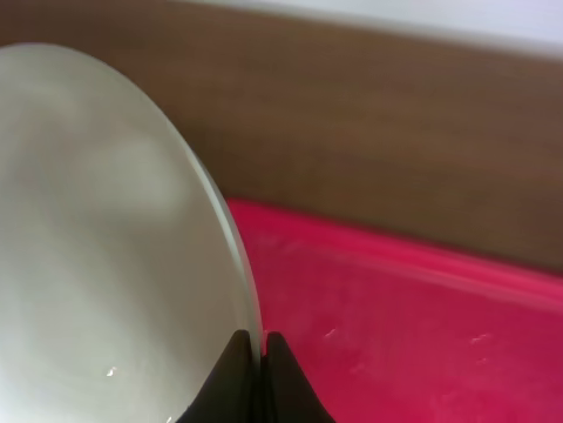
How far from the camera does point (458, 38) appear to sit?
382 mm

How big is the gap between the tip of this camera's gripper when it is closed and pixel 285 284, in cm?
18.0

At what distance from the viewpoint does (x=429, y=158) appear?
327 mm

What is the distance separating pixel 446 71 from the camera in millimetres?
368

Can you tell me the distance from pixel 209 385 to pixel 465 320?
25.4cm

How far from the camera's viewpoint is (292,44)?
1.221 ft

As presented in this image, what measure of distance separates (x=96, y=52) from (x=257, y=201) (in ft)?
0.731

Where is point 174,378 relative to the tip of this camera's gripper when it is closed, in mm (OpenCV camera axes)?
(-26, 16, 18)

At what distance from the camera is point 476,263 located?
27.8 centimetres

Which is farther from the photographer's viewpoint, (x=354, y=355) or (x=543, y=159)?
(x=543, y=159)

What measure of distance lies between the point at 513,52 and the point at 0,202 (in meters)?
0.440

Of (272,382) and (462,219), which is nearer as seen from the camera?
(272,382)

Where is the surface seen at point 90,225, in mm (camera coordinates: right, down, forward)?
(-59, 4, 115)

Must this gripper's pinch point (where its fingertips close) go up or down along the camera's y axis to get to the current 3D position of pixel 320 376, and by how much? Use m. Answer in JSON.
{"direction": "down", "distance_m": 0.073}

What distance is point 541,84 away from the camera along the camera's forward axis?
36.7 centimetres

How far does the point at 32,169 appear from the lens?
0.373 ft

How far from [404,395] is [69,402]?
203 millimetres

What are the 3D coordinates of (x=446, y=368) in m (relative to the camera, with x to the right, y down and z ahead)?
(0.109, 0.104, 0.258)

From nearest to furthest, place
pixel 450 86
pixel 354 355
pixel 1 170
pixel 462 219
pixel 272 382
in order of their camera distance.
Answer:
pixel 272 382, pixel 1 170, pixel 354 355, pixel 462 219, pixel 450 86

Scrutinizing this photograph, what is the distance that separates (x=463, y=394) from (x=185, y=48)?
1.193ft

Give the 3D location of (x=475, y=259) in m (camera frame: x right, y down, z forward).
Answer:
(0.138, 0.034, 0.280)

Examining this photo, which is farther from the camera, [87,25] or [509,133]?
[87,25]

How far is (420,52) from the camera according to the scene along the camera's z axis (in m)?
0.376

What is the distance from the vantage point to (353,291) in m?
0.275

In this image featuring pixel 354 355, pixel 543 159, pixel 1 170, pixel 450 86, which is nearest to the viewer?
pixel 1 170

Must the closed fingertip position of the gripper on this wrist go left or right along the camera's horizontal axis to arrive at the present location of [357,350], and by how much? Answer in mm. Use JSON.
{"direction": "right", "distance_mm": 57}

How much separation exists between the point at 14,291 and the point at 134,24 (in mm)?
334
